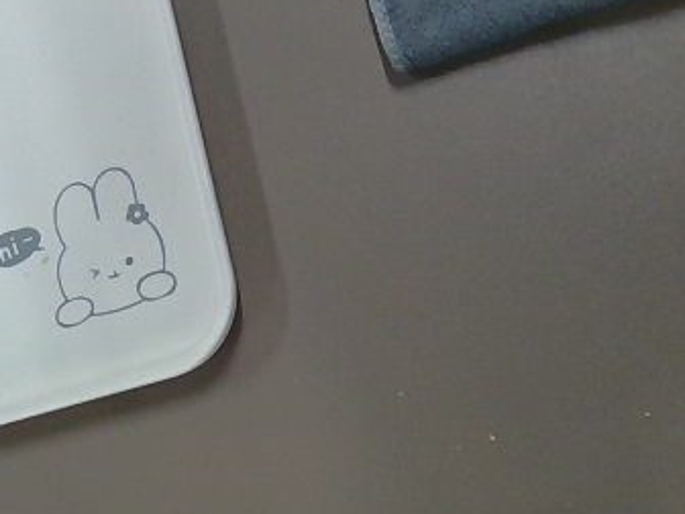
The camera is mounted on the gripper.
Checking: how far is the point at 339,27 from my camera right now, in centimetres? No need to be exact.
40 centimeters
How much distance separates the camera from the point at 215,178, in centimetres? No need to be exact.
40 centimeters
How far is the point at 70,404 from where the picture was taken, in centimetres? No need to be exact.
39 centimeters
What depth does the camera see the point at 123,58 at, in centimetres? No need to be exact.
42 centimeters
